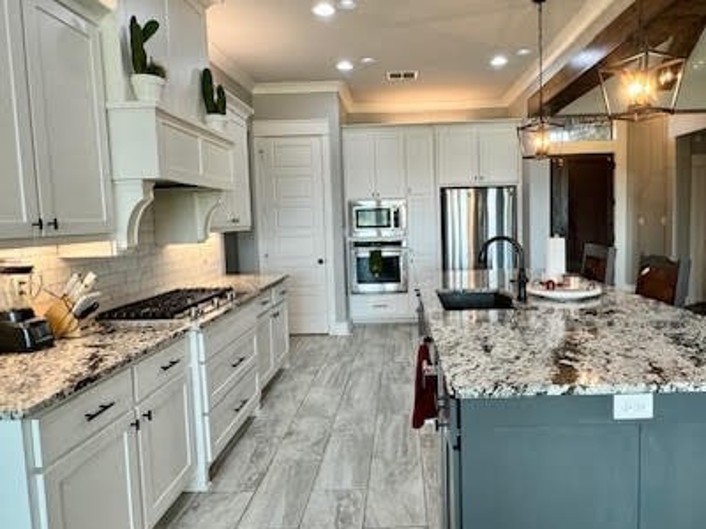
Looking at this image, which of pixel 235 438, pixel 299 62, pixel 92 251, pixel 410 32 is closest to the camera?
pixel 92 251

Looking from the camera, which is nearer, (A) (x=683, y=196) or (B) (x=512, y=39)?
(B) (x=512, y=39)

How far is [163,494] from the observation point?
2259 millimetres

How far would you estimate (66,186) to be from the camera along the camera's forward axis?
6.83 ft

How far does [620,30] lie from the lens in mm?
3264

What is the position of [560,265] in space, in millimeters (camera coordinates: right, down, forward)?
(1177, 4, 2721)

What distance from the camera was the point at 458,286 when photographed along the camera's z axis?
3.02m

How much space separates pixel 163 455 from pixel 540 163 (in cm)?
491

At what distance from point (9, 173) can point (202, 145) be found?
1245 millimetres

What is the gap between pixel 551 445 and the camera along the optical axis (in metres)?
1.41

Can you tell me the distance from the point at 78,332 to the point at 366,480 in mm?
1548

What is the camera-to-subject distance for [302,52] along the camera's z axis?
15.0 ft

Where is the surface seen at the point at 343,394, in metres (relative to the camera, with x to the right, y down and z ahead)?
(-0.06, 1.00, 3.90)

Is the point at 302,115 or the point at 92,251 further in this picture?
the point at 302,115

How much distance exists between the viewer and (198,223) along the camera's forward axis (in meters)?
3.30

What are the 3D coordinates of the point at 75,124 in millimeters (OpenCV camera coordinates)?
(-1128, -578, 2146)

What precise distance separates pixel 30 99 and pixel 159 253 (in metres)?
1.60

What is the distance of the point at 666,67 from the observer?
209cm

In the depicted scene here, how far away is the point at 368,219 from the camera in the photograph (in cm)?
586

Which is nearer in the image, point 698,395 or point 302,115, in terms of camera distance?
point 698,395

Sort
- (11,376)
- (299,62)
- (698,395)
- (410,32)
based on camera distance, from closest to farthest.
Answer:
(698,395) → (11,376) → (410,32) → (299,62)

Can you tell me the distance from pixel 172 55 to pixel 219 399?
193cm

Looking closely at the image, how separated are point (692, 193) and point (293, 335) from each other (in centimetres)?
613
